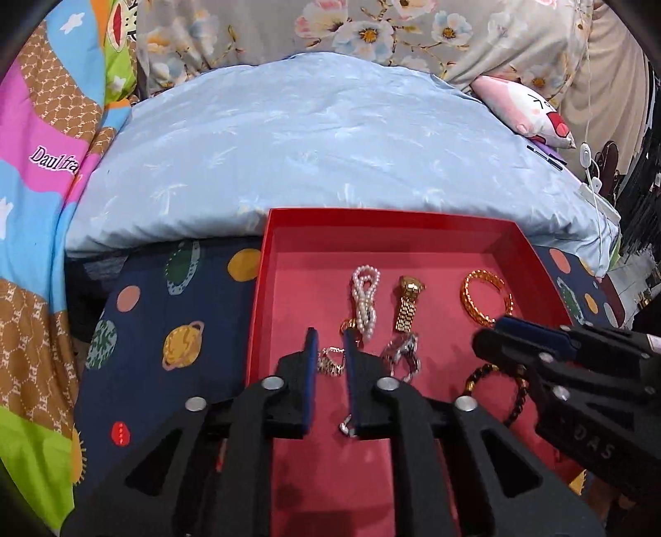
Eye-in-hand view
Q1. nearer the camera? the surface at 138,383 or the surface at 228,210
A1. surface at 138,383

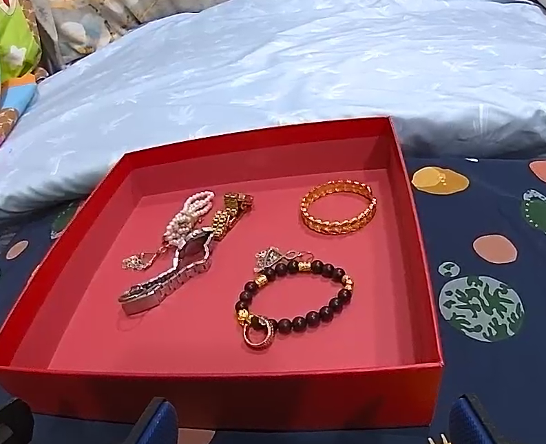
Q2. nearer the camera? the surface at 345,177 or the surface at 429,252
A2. surface at 429,252

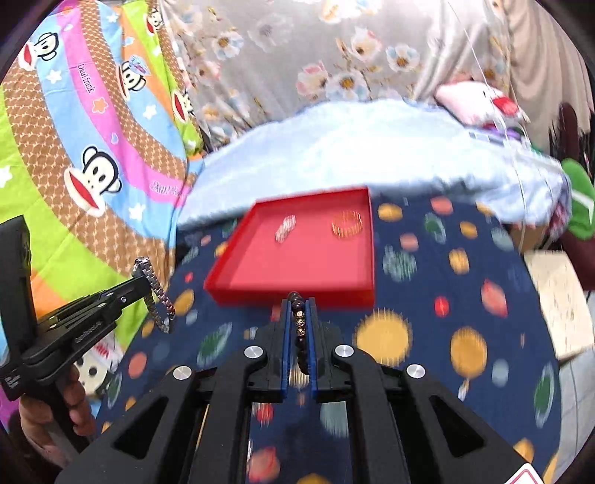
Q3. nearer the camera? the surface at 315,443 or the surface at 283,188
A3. surface at 315,443

